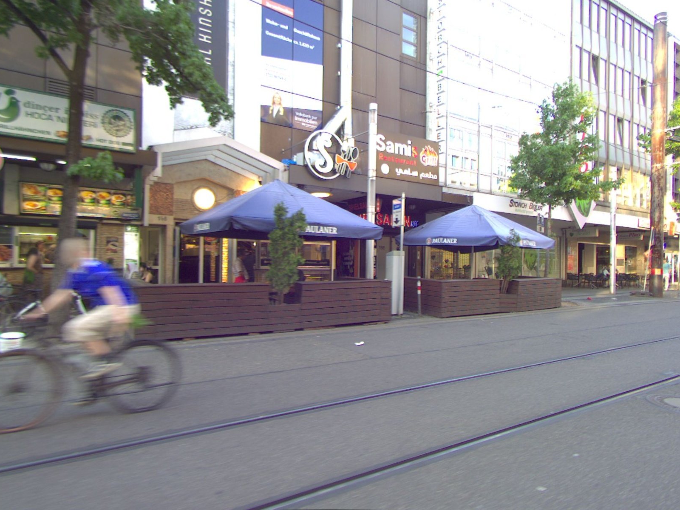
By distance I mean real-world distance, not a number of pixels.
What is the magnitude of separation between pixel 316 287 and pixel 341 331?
41.4 inches

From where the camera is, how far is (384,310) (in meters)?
10.3

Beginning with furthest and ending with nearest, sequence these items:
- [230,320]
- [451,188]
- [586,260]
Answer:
[586,260]
[451,188]
[230,320]

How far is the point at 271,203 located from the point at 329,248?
6.78 metres

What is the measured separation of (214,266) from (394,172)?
22.5 ft

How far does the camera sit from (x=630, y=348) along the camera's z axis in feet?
25.6

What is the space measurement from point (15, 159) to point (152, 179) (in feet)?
10.4

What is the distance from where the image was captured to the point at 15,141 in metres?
8.48

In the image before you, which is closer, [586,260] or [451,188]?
[451,188]

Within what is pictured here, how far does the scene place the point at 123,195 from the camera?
1126cm

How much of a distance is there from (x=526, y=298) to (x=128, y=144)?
12.1m

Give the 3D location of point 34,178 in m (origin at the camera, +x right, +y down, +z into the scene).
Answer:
(-7.83, -1.88, 10.56)

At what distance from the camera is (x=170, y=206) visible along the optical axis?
12.3m

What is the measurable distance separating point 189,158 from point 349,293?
22.0 ft

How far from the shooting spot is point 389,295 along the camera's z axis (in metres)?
11.3

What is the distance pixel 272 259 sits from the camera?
8708 millimetres

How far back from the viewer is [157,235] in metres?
12.7

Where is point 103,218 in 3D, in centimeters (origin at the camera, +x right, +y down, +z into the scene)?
(-656, -97, 1144)

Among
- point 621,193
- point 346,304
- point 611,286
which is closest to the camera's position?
point 346,304

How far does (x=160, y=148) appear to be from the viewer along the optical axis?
34.1ft

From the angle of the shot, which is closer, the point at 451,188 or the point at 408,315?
the point at 408,315

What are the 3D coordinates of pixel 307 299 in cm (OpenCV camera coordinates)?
(-74, 97, 939)
